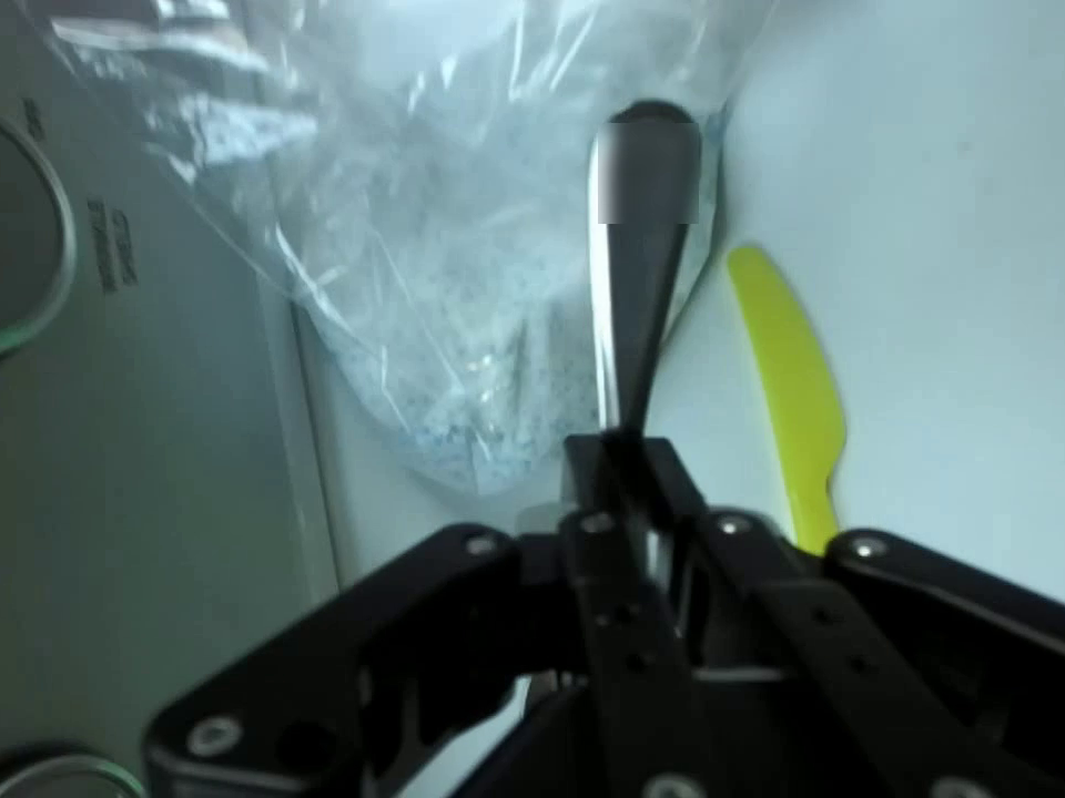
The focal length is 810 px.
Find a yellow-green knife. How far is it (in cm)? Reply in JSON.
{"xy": [793, 376], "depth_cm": 26.9}
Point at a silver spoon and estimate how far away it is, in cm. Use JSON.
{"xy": [646, 267], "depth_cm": 17.0}
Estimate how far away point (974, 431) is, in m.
0.262
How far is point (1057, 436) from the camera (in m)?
0.258
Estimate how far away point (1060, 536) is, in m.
0.258
